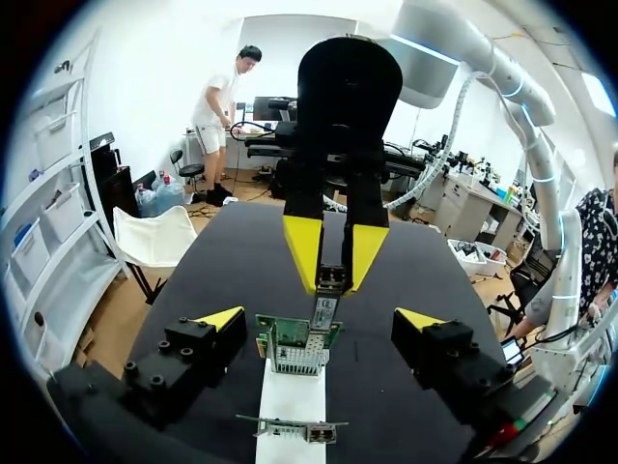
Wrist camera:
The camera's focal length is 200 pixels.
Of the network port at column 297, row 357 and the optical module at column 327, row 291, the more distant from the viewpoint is the network port.
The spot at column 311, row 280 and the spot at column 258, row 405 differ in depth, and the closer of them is the spot at column 311, row 280.
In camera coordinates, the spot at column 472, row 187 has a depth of 146.8 cm.
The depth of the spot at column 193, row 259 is 36.2 cm.
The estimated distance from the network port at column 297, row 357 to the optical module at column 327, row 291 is 11.1 cm.
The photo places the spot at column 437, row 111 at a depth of 209.2 cm.
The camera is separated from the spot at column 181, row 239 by 99.0 cm.
